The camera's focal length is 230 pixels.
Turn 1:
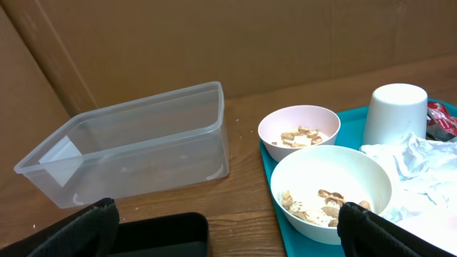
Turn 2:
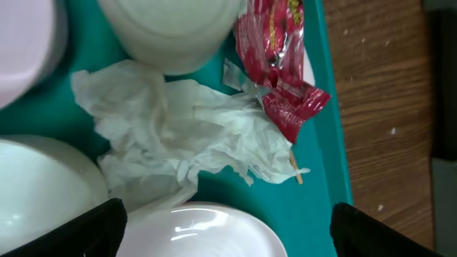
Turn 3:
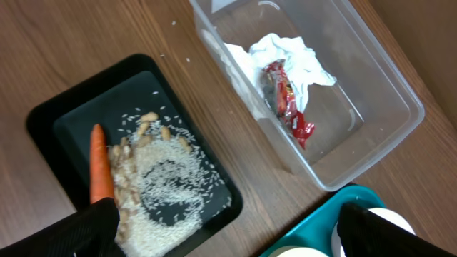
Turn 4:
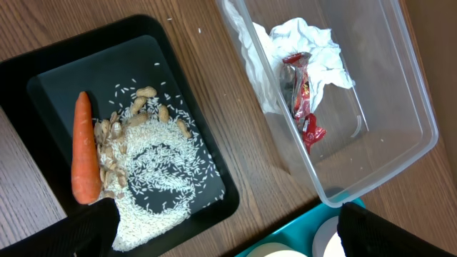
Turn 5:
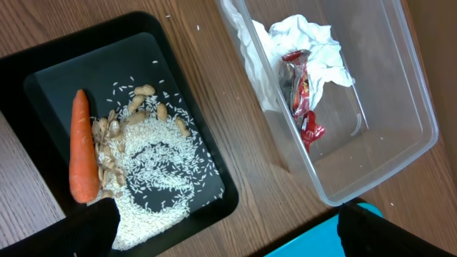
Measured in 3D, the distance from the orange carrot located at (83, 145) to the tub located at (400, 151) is 15.7 inches.
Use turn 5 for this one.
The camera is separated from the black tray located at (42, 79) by 10.8 inches.
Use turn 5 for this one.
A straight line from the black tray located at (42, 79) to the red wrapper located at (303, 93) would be 12.6 inches long.
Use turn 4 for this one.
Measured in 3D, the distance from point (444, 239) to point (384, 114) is 12.2 inches.
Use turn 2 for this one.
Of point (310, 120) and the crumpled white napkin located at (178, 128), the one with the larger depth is point (310, 120).
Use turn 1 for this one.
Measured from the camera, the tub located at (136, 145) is 12.3 inches away.
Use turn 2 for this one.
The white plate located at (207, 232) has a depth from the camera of 8.2 inches.
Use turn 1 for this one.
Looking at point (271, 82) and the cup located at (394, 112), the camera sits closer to the cup located at (394, 112).
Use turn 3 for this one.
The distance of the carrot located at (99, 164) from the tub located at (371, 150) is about 14.5 inches.
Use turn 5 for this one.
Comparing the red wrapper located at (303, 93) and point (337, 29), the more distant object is point (337, 29).
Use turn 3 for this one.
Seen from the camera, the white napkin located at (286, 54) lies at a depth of 14.9 inches.
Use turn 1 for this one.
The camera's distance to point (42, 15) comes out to 21.1 inches.
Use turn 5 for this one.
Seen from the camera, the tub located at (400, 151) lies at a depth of 11.9 inches.
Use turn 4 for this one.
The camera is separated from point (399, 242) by 2.5 inches.
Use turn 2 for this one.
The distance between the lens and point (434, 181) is 10.3 inches.
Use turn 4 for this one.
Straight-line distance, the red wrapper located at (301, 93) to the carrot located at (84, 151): 10.9 inches.
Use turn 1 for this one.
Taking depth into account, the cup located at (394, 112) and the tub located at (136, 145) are 13.0 inches apart.
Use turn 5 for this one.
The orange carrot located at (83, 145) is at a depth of 10.6 inches.
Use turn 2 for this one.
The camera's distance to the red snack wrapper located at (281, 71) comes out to 6.3 inches.
